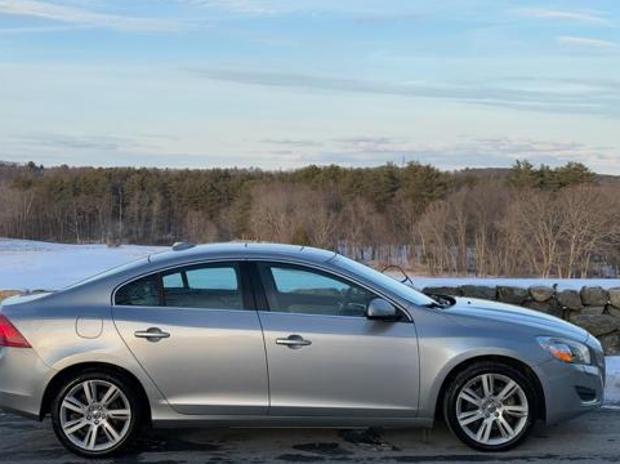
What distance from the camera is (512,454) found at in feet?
20.3

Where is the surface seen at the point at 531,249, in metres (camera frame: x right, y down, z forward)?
(20.08, 1.59, 77.01)

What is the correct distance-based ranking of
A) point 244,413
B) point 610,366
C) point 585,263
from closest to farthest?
point 244,413 < point 610,366 < point 585,263

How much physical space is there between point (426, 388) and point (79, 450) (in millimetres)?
2549

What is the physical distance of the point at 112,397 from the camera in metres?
6.11

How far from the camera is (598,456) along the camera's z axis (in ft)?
20.1

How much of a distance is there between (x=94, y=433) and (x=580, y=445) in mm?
3641

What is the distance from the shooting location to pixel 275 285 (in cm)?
631

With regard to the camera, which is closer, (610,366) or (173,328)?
(173,328)

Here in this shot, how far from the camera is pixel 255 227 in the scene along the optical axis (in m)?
69.3

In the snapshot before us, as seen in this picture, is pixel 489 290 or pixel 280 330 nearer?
pixel 280 330

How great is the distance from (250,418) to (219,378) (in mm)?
371

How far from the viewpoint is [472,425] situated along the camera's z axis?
6.22 meters

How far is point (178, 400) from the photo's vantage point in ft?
19.9

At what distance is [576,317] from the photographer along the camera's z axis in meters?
10.4

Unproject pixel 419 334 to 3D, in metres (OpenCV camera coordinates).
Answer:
(0.80, 0.75, 6.15)

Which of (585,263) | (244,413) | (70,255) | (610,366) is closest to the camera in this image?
(244,413)

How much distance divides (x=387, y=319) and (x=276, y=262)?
3.10 feet

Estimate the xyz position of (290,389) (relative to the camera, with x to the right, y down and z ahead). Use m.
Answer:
(-0.14, 1.14, 6.08)

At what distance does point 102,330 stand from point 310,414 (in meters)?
1.63

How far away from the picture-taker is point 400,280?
8008 millimetres

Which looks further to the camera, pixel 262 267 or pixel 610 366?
pixel 610 366

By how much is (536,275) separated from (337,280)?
71.0 metres
